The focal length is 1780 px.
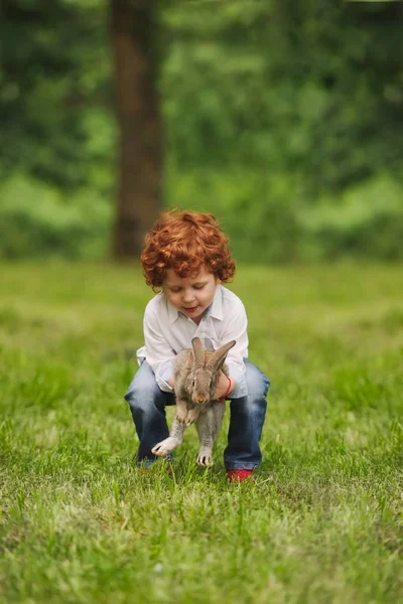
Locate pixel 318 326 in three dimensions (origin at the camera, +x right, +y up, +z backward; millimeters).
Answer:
(1181, -248, -17859)

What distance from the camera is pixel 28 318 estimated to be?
59.5 feet

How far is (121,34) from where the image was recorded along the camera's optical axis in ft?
104

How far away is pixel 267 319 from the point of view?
18812 mm

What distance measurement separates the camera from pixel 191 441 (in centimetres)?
966

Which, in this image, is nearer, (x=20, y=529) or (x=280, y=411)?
(x=20, y=529)

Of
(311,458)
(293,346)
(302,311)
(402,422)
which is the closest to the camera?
(311,458)

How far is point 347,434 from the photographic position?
9.59 meters

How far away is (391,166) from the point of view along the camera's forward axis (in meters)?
32.8

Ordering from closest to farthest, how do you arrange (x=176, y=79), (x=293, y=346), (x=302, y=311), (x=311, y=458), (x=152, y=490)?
(x=152, y=490), (x=311, y=458), (x=293, y=346), (x=302, y=311), (x=176, y=79)

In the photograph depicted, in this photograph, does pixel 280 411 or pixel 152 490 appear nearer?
pixel 152 490

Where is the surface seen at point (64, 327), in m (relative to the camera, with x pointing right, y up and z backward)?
(-1.34, -0.25, -17.42)

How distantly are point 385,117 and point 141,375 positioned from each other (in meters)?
25.5

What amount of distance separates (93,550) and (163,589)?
25.6 inches

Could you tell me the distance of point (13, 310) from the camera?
18531 millimetres

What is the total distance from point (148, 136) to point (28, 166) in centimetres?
436

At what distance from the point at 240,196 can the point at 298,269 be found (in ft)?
77.6

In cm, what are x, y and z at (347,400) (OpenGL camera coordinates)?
(93, -63, -1135)

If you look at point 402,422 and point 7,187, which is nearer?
point 402,422

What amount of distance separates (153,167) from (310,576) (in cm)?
2882

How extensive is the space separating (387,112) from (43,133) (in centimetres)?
869

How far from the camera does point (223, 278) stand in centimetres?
792

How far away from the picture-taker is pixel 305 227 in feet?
171
